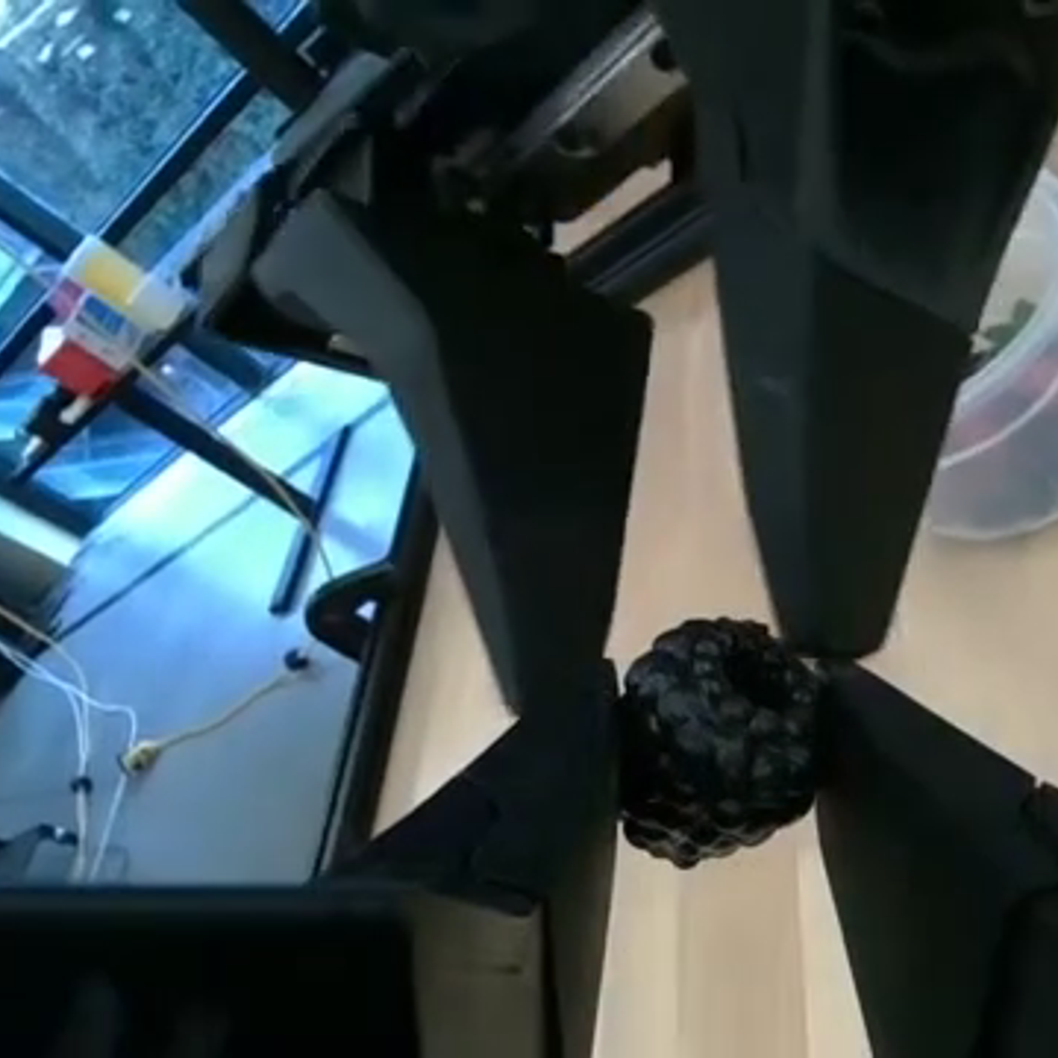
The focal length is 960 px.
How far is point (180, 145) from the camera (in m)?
3.242
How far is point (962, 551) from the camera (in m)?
0.337
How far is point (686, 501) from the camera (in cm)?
45.4
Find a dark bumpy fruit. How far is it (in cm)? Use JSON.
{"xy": [712, 745], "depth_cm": 9.3}
